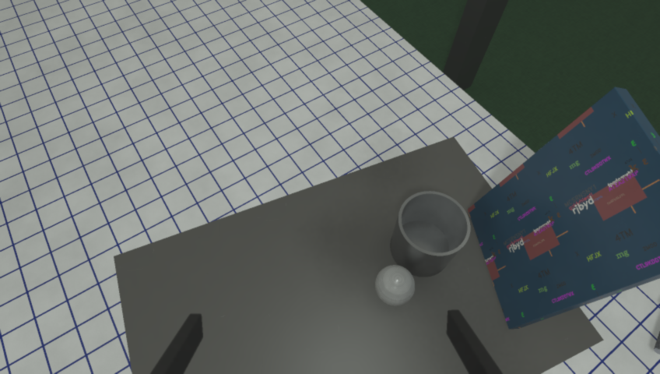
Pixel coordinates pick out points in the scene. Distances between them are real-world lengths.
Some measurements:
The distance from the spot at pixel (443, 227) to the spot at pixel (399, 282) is 3.8 inches.
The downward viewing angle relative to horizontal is 59°.
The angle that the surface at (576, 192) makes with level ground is 73°.
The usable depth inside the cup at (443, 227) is 2.3 inches.
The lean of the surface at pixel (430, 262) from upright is 1°.
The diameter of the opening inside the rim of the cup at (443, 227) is 2.5 inches.
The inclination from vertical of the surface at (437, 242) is 90°.
